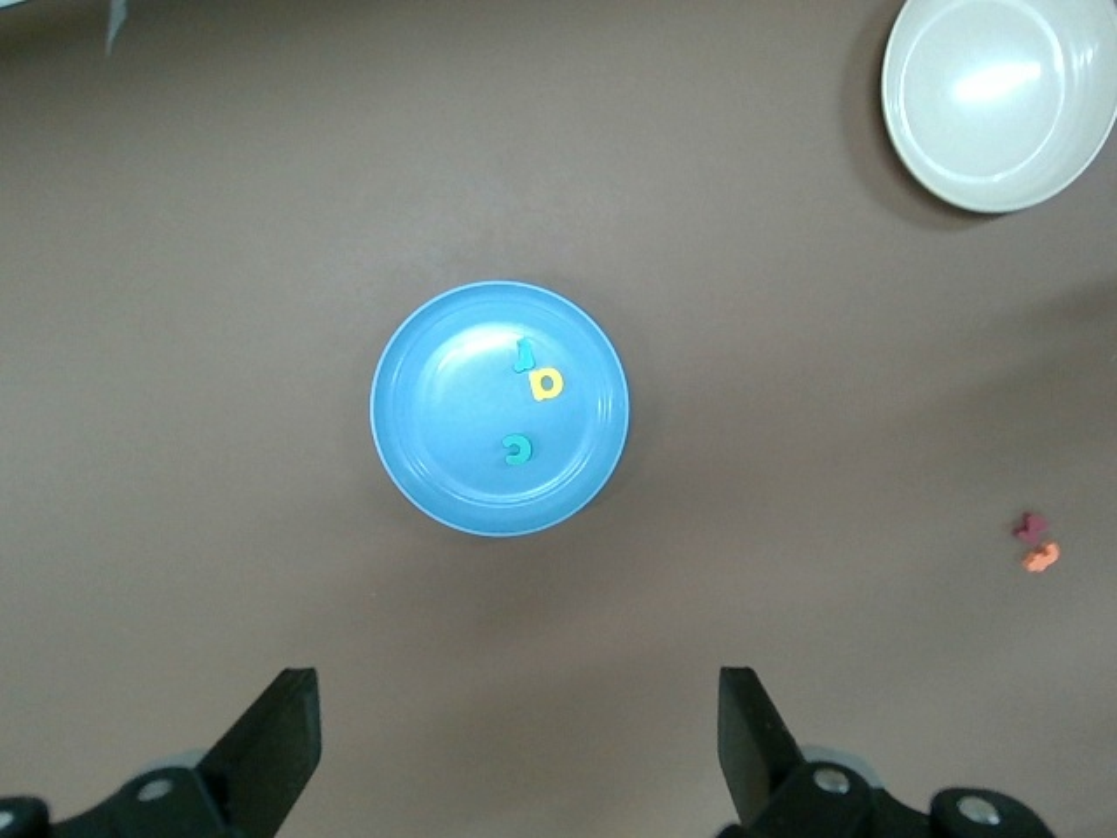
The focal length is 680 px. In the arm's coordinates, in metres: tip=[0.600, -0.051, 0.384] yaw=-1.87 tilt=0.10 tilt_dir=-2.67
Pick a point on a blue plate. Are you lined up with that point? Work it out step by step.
Blue plate: pixel (498, 405)
Spot straight below the gripper: (516, 427)
Error right in the picture: about -0.014 m
Error up in the picture: about 0.018 m
Picture right, in the arm's axes = (cos(yaw), sin(yaw)) = (cos(-1.87), sin(-1.87)) = (-0.295, -0.956)
Picture up, in the arm's axes = (-sin(yaw), cos(yaw)) = (0.956, -0.295)
Move = error right * picture right + error up * picture up = -0.014 * (-0.295, -0.956) + 0.018 * (0.956, -0.295) = (0.021, 0.008) m
Target = tip + move = (0.600, -0.051) + (0.021, 0.008) = (0.621, -0.043) m
Distance to move = sqrt(0.021^2 + 0.008^2) = 0.022 m
Lined up (within 0.02 m)? 0.022 >= 0.02, so no
